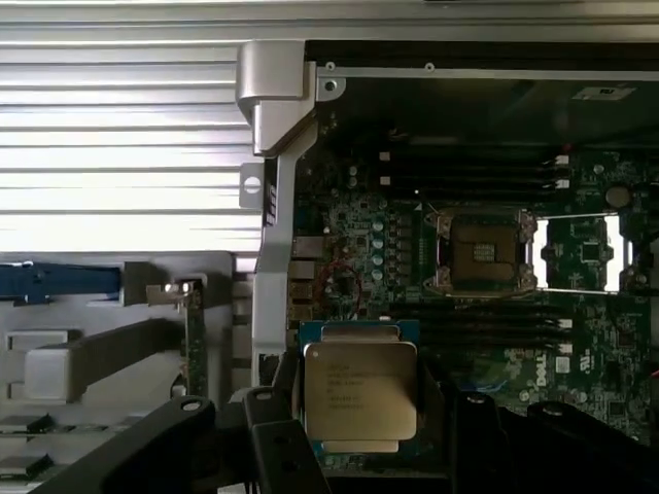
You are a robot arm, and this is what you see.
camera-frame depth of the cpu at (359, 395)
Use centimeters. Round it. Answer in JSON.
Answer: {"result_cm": 13}
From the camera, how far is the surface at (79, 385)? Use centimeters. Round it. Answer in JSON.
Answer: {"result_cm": 23}
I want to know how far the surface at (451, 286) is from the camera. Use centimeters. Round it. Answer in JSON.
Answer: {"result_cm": 35}
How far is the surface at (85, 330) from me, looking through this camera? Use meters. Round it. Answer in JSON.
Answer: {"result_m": 0.36}
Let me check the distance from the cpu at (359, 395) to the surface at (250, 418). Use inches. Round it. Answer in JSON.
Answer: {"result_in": 2}
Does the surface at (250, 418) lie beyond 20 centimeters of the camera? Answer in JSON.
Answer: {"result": false}
